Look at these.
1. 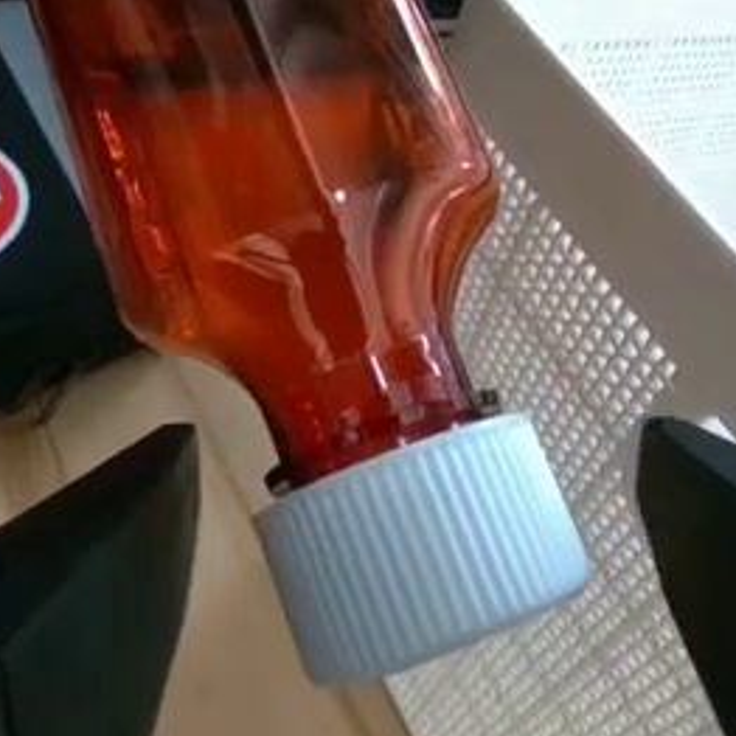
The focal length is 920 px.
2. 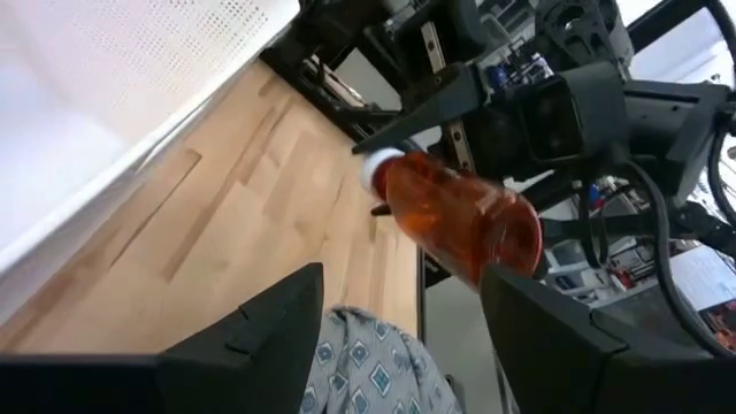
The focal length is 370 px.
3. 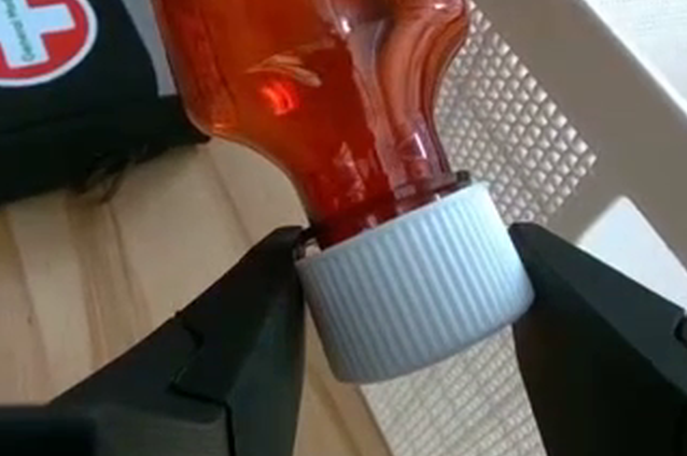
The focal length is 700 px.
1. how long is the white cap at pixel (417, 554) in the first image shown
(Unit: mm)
29
